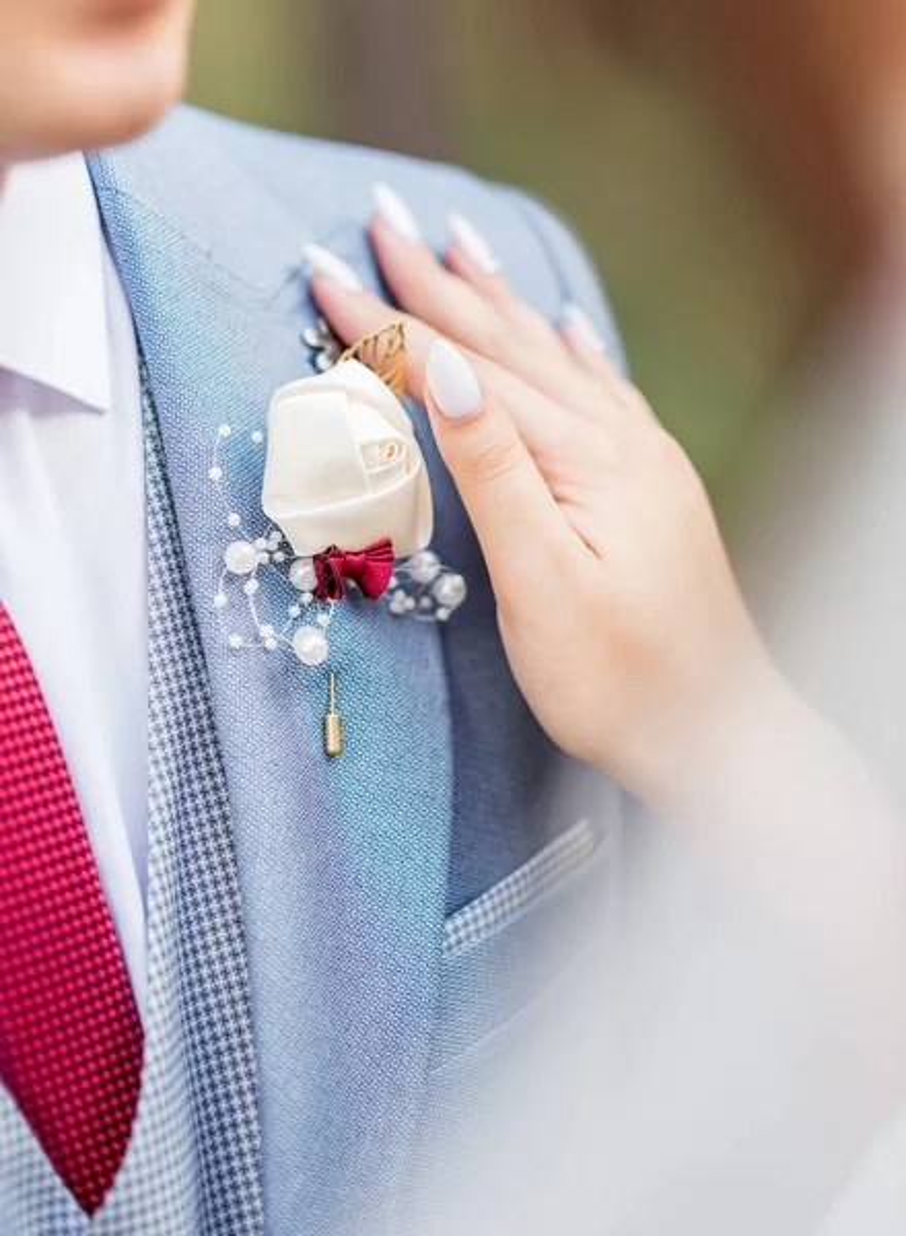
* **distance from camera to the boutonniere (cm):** 48.5
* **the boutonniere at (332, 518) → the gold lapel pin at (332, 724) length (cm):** 5.3
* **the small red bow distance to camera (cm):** 49.2
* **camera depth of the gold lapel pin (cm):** 49.6
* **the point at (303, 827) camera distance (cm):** 48.9
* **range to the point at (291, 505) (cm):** 48.8
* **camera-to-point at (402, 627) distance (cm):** 52.6
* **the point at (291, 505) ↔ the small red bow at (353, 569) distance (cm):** 2.3
